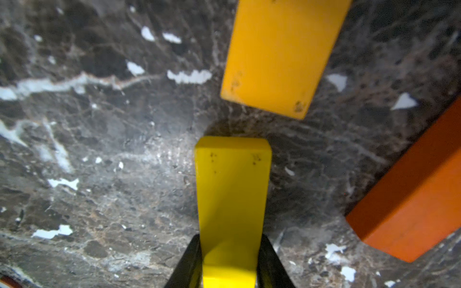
Input: Looking through the wrist camera, do I go up or down to face the orange block seen at 407,214 head-on? Reply in plain English.
Output: Needs to go up.
Input: to point at the bright yellow bar seen at 233,161 how must the gripper move in left right and up down
[centimeters] Reply in plain English.
Output: Needs 0.1 cm right and 5.6 cm up to point at the bright yellow bar seen at 233,161.
Input: What direction, left or right, puts the gripper in line with the orange block seen at 407,214? Reply in plain English.
Output: Should be right.
